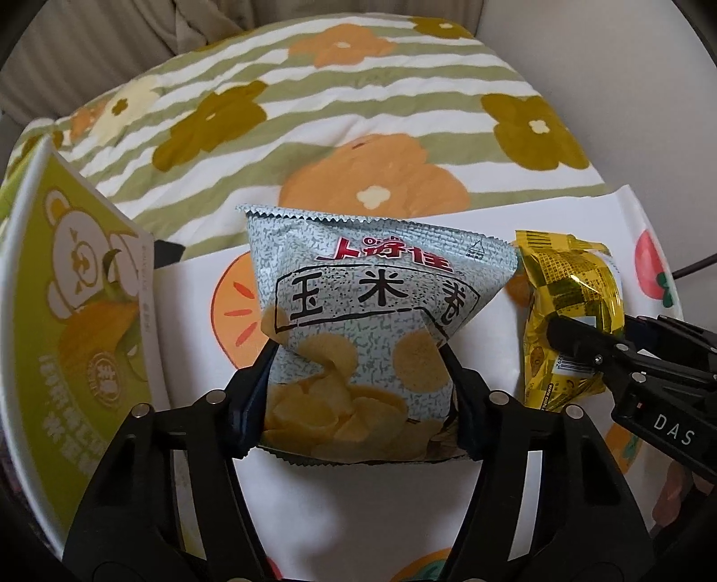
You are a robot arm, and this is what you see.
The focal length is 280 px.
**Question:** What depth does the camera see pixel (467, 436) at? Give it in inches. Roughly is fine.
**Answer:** 3 inches.

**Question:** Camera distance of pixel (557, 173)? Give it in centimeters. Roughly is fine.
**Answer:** 41 centimeters.

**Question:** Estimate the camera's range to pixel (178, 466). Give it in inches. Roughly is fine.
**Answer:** 4 inches.

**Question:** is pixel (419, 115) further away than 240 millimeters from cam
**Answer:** Yep.

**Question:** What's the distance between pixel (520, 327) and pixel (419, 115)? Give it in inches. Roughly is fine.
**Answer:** 18 inches.

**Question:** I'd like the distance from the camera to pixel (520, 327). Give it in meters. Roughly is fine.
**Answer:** 0.15 meters.

